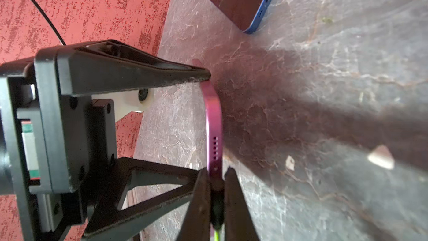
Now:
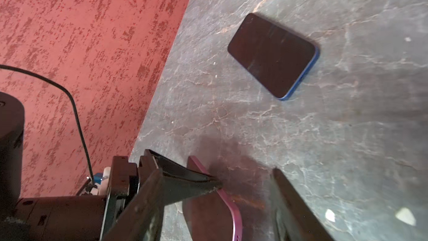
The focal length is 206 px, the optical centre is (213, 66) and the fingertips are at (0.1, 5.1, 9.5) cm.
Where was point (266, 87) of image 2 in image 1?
[234, 22]
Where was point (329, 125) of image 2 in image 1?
[295, 49]
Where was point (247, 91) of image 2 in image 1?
[220, 33]
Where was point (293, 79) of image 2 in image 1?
[258, 3]
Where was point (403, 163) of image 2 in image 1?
[383, 80]
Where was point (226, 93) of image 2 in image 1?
[204, 42]
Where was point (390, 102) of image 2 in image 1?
out of view
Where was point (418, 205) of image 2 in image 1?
[400, 139]
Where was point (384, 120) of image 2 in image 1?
[361, 23]
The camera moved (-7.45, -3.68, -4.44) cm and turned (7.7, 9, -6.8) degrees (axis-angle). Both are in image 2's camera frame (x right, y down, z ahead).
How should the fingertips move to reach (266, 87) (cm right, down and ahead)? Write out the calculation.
In image 1: (234, 22)
Lens distortion: small
Corrected for the turn = (234, 22) rotated by (-7.7, -9, 6.8) degrees = (205, 51)
Parallax in x = 205 - 266 = -61 px
Pixels from centre = 205 - 213 = -8 px
Depth = (focal length · move right - pixels from centre · move ahead) / parallax = (206 · (-7.45) - (-8) · (-4.44)) / (-61) = (-1534.7 - 35.52) / (-61) = -1570.22 / (-61) = 25.7 cm
Right of the camera = (x - centre x) · depth / focal length = (266 - 213) · 25.7 / 206 = 6.6 cm
Down from the camera = (y - centre y) · depth / focal length = (87 - 66) · 25.7 / 206 = 2.6 cm
From the fingertips = (right, down, depth) - fingertips = (6.6, 2.6, 25.7) - (0.1, 5.1, 9.5) = (6.5, -2.5, 16.2) cm
Between the fingers? no
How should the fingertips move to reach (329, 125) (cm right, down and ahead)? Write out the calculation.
In image 1: (295, 49)
Lens distortion: small
Corrected for the turn = (295, 49) rotated by (-7.7, -9, 6.8) degrees = (259, 84)
Parallax in x = 259 - 329 = -70 px
Pixels from centre = 259 - 213 = 46 px
Depth = (focal length · move right - pixels from centre · move ahead) / parallax = (206 · (-7.45) - 46 · (-4.44)) / (-70) = (-1534.7 - (-204.24)) / (-70) = -1330.46 / (-70) = 19.0 cm
Right of the camera ≈ 10.7 cm
Down from the camera ≈ 5.1 cm
From the fingertips = (right, down, depth) - fingertips = (10.7, 5.1, 19.0) - (0.1, 5.1, 9.5) = (10.6, 0.0, 9.5) cm
Between the fingers? no
